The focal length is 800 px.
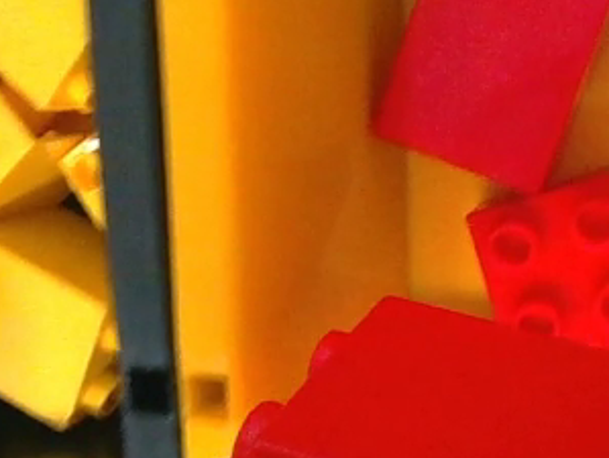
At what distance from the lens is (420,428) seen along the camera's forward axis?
0.075 meters

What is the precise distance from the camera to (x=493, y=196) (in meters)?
0.166

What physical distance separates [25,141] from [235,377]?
88 mm

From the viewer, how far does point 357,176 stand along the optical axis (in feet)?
0.467

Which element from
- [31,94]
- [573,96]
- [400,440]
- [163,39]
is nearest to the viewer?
[400,440]

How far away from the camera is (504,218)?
0.481 feet

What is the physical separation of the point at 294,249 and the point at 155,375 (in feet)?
0.086

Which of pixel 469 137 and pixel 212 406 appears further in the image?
pixel 469 137

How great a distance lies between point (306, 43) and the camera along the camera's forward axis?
0.401 ft

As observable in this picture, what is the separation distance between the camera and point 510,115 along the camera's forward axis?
0.432 ft

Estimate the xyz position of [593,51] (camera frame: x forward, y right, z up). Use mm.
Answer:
(126, 48, 29)

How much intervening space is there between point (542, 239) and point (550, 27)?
4.0 centimetres

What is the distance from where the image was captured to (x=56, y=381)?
0.596 feet

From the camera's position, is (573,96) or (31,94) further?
(31,94)

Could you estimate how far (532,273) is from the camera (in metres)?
0.146

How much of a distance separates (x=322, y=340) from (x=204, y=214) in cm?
2.7

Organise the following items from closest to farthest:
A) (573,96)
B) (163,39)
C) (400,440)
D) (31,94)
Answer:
(400,440), (163,39), (573,96), (31,94)

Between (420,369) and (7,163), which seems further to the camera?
(7,163)

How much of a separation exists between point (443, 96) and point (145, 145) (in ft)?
0.173

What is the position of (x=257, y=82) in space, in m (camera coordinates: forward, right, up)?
(0.109, -0.006, 0.020)

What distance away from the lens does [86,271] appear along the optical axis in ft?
0.602

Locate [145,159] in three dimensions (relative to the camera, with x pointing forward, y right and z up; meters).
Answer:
(0.109, -0.020, 0.009)
